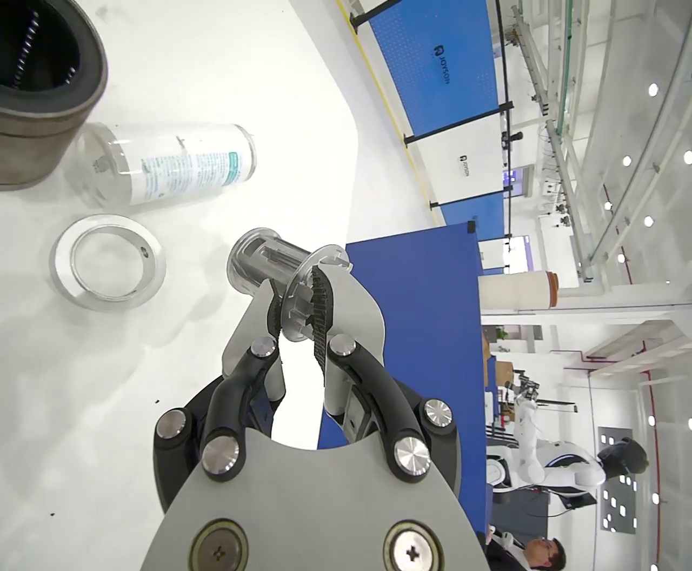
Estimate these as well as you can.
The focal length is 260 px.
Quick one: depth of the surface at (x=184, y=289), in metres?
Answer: 0.18
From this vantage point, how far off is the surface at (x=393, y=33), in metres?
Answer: 2.19
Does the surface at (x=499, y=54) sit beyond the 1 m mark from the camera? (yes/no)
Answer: yes
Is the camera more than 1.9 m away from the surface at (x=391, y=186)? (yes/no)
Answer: yes
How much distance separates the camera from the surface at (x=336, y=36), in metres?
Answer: 1.84
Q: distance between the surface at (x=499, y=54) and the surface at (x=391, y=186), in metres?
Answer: 1.66
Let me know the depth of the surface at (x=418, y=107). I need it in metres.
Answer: 2.83
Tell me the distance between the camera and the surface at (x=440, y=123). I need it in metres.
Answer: 2.99
